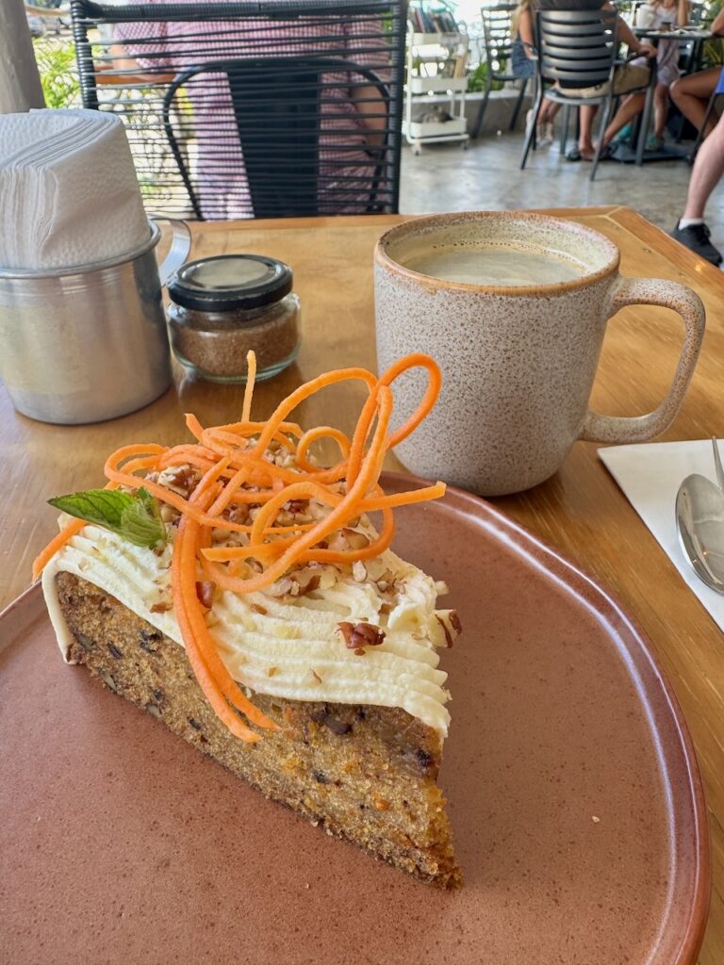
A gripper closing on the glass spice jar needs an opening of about 57 millimetres.
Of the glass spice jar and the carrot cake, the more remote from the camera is the glass spice jar.
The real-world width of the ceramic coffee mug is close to 114 millimetres.
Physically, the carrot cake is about 150 millimetres in length.
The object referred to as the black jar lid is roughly 53 millimetres long.
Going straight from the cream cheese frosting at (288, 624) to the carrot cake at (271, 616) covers 6 millimetres.
